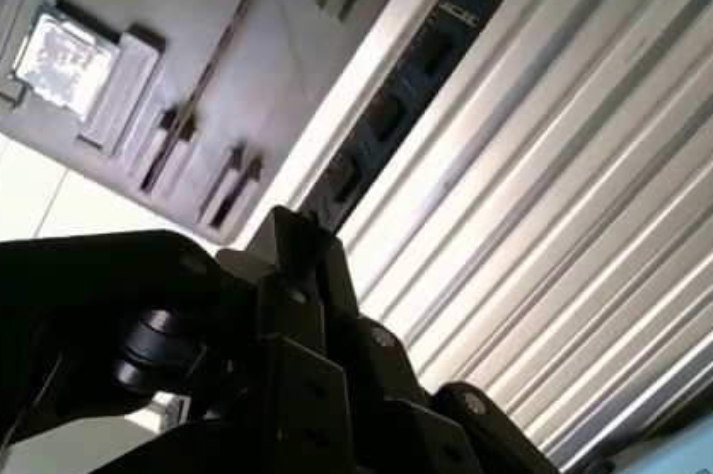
How wide is the square silver processor chip where the fingers would close on it? 3.6 cm.
Find the depth of the square silver processor chip. 28.5 cm.
